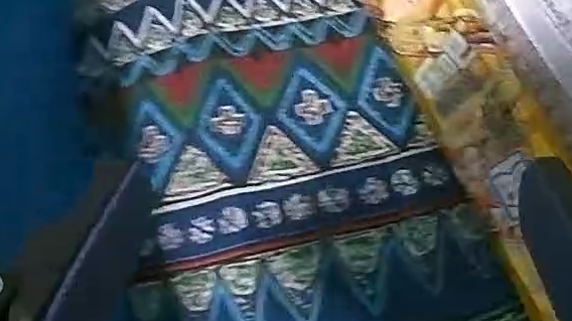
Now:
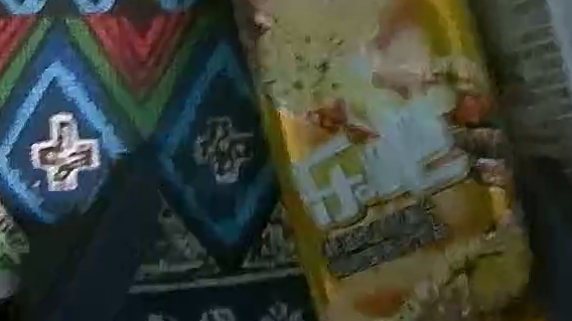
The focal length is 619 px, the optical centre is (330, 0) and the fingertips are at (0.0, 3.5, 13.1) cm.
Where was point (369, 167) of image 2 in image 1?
[443, 66]
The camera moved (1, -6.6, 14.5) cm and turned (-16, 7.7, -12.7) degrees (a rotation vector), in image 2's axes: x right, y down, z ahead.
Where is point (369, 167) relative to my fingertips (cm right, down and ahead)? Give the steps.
In image 1: (443, 66)
Lens distortion: small
Without the rotation = (443, 66) rotated by (16, -7.7, 12.7) degrees = (361, -93)
Disparity in y = -93 - 167 = -260 px
Pixels from centre = -93 - 0 = -93 px
Depth = (focal length · move down - pixels from centre · move ahead) / disparity = (619 · (-6.6) - (-93) · 14.5) / (-260) = (-4085.4 - (-1348.5)) / (-260) = -2736.9 / (-260) = 10.5 cm
Right of the camera = (x - centre x) · depth / focal length = (369 - 330) · 10.5 / 619 = 0.7 cm
Down from the camera = (y - centre y) · depth / focal length = (167 - 0) · 10.5 / 619 = 2.8 cm
Offset = (right, down, depth) - fingertips = (0.7, 2.8, 10.5) - (0.0, 3.5, 13.1) = (0.7, -0.7, -2.6) cm
Between the fingers? maybe
